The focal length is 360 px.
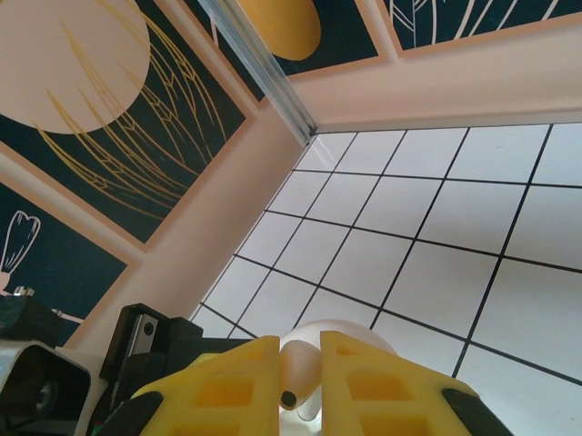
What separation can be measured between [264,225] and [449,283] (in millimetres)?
342

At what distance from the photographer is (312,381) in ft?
0.306

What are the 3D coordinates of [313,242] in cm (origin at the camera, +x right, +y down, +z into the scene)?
(3.4, 3.1, 54.9)

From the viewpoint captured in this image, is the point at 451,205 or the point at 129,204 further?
the point at 129,204

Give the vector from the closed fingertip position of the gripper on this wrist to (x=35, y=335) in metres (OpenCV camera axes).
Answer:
(-0.083, 0.001, 0.019)

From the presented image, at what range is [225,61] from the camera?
66.3 cm

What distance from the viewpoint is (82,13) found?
50.6 centimetres

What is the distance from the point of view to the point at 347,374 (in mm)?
68

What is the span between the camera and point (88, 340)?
565 millimetres

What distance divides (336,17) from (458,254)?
0.392m

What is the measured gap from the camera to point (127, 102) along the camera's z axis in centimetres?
56.1

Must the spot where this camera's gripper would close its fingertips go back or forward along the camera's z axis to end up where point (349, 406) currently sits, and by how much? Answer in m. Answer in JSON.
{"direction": "back", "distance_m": 0.035}

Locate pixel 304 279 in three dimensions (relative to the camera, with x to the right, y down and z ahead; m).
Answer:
(0.019, 0.082, 0.514)

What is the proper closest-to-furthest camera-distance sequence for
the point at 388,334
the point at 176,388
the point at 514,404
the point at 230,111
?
the point at 176,388, the point at 514,404, the point at 388,334, the point at 230,111

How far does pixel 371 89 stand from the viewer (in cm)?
62.3

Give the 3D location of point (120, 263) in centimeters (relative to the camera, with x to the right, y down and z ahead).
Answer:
(-27.9, 6.9, 58.6)

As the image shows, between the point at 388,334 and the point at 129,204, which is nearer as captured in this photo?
the point at 388,334

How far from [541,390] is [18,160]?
643 millimetres

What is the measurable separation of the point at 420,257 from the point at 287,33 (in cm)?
44.7

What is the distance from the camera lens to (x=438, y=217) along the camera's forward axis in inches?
17.80

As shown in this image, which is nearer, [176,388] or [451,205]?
[176,388]

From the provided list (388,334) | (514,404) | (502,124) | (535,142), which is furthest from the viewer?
(502,124)

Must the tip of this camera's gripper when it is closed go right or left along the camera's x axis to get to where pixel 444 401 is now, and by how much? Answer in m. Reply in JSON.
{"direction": "right", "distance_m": 0.023}

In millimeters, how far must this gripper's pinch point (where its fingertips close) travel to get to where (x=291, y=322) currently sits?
398

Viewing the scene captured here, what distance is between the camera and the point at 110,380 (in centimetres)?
15.2

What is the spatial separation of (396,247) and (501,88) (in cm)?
26.9

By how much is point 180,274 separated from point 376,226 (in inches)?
14.42
